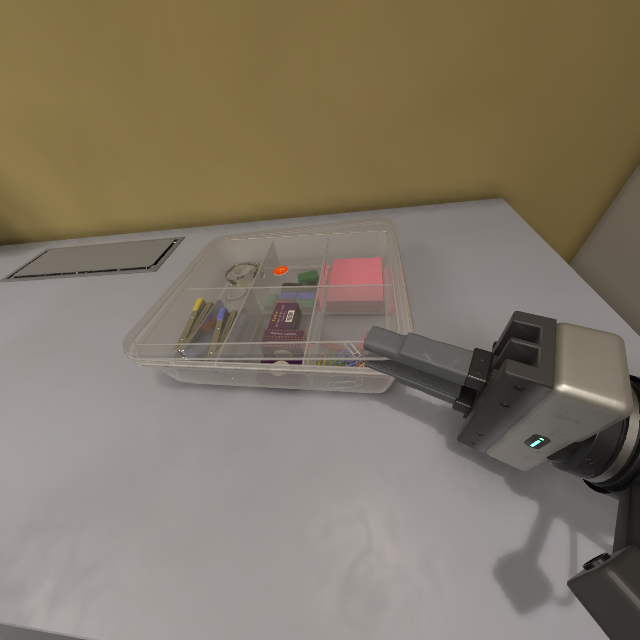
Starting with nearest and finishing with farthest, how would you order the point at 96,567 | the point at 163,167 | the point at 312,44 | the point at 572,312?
the point at 96,567, the point at 572,312, the point at 312,44, the point at 163,167

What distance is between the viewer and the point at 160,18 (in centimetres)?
38.4

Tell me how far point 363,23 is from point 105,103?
1.544 ft

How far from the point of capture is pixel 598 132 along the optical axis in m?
0.44

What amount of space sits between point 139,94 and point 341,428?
649mm

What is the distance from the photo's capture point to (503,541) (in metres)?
0.18

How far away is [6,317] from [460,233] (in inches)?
33.44

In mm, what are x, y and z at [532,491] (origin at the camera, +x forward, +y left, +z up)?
(200, -168, -136)

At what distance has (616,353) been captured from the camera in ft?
0.40

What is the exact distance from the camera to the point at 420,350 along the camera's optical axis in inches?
7.09

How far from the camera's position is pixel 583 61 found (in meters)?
0.38

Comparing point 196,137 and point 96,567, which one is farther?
point 196,137

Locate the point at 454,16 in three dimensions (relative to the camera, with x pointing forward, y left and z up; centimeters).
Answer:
(36.1, -19.2, 43.3)

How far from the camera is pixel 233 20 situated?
0.38m

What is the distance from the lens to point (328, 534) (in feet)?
0.65

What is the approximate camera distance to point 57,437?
0.29m

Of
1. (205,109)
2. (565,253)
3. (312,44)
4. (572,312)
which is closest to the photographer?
(572,312)

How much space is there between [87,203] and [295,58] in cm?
58.0

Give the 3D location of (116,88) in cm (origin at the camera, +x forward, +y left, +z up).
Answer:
(44.9, 36.2, 41.1)

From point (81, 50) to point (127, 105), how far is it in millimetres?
79

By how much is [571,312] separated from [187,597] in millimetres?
475

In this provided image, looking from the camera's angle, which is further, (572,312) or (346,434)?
(572,312)

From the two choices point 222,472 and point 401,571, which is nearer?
point 401,571
